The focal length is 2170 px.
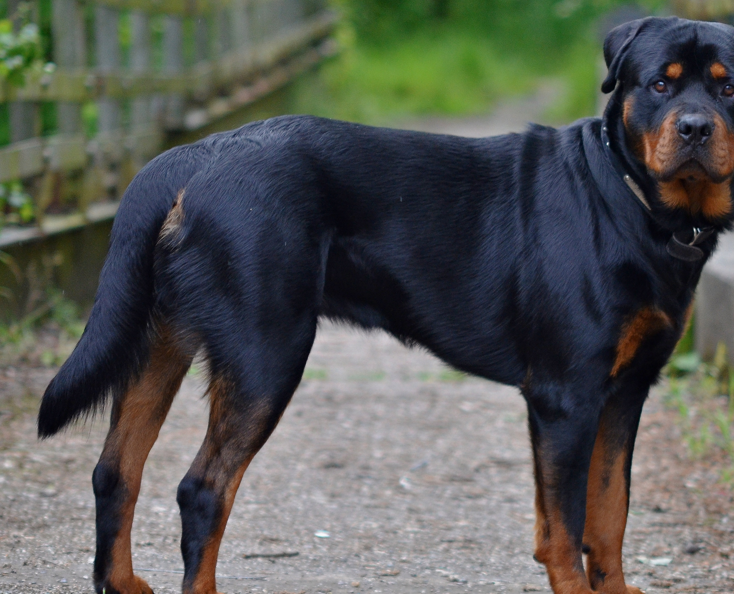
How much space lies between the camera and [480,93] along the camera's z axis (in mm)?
33104

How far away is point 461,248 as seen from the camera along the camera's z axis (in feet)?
20.0

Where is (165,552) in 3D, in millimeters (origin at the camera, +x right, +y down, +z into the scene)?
(-621, 788, 6709)

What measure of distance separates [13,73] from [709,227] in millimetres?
5088

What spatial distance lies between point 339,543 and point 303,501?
76 cm

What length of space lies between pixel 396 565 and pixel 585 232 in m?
1.38

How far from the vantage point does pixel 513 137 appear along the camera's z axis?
6.49m

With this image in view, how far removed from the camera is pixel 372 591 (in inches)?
245

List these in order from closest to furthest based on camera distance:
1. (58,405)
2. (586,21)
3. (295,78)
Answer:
(58,405)
(295,78)
(586,21)

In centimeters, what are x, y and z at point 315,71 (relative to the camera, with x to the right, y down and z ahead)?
(-67, -293, 2819)

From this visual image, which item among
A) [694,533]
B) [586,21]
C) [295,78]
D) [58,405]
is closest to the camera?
[58,405]

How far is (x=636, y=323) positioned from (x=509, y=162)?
0.79 m

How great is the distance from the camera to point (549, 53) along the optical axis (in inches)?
1600

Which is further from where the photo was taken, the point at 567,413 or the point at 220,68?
the point at 220,68

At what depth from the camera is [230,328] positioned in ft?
18.2

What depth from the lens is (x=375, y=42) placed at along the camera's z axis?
3894cm

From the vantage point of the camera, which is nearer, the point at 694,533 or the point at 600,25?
the point at 694,533

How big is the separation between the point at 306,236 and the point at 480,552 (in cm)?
177

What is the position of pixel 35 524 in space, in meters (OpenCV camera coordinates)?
(-1.05, 0.72, 6.88)

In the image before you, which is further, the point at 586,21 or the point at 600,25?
the point at 586,21

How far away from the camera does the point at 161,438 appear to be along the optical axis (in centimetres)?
901

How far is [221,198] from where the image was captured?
561 centimetres

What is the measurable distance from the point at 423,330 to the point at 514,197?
46cm
